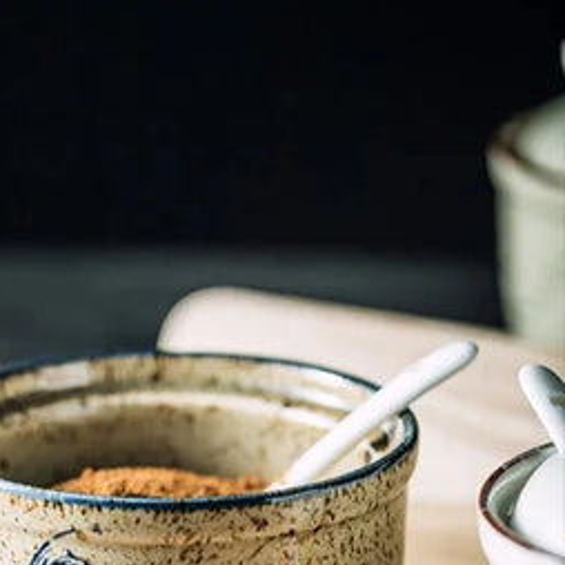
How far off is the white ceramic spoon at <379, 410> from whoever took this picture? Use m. In camera coordinates, the white ceramic spoon at <379, 410> has a depth of 0.568 m.
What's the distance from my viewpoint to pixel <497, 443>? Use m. Measured from the camera, pixel <497, 443> is 0.678 m away.
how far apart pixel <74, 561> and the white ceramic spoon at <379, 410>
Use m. The real-world distance between pixel <74, 561> and the white ceramic spoon at <379, 410> is approximately 0.074 m.
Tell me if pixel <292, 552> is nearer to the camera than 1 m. yes
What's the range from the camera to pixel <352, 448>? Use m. In this image, the depth of pixel <352, 448> is roughly 0.578 m.
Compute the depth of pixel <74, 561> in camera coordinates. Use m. Pixel <74, 561> appears at a camera distance of 0.547 m.
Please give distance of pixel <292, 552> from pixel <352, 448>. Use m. The real-world distance between pixel <292, 552> and pixel <352, 448> is approximately 0.040 m.
